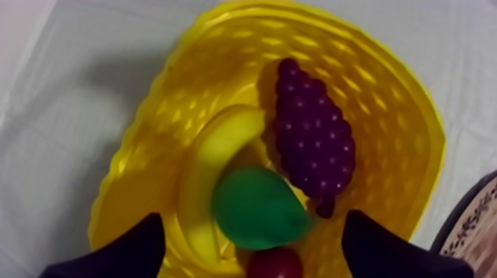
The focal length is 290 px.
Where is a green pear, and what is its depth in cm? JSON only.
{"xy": [255, 208], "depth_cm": 20.2}
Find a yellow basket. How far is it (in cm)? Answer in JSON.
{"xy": [384, 96], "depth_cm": 19.8}
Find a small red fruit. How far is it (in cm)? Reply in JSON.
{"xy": [275, 263], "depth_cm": 22.0}
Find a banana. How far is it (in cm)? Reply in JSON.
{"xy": [210, 159], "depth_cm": 23.2}
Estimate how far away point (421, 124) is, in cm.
17.8
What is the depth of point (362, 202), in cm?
22.0
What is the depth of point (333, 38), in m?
0.185
